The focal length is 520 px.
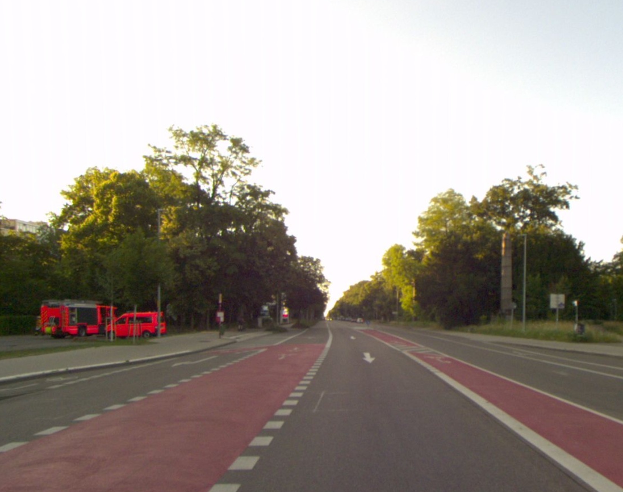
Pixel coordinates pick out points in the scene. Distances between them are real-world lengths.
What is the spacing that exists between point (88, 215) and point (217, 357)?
2025 inches

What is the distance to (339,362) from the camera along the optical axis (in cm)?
1827

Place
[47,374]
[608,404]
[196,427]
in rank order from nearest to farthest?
[196,427] < [608,404] < [47,374]

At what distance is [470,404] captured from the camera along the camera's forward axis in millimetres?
9175

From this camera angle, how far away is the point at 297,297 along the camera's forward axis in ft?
250

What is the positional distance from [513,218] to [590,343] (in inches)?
1345

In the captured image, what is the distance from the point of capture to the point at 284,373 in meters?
15.2

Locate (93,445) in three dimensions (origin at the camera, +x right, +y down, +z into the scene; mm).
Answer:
(-2978, 2768, 7109)

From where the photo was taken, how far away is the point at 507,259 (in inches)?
2389

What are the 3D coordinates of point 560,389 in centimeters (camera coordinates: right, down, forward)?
(592, 336, 1139)

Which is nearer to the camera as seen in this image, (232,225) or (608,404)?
(608,404)

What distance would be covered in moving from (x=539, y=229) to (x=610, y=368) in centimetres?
5086

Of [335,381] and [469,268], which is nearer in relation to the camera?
[335,381]

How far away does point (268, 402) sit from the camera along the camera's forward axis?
10.1m

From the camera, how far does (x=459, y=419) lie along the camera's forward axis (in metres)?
7.84

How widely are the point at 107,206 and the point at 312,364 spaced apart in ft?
160

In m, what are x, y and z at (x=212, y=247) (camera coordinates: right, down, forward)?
(-9.62, 0.45, 53.65)

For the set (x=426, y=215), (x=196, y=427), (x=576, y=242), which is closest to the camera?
(x=196, y=427)

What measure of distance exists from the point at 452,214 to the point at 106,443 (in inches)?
2734

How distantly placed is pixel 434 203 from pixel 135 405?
6982cm

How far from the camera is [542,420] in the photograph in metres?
7.65

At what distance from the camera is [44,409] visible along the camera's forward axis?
34.4 feet

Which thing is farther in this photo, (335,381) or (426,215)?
(426,215)
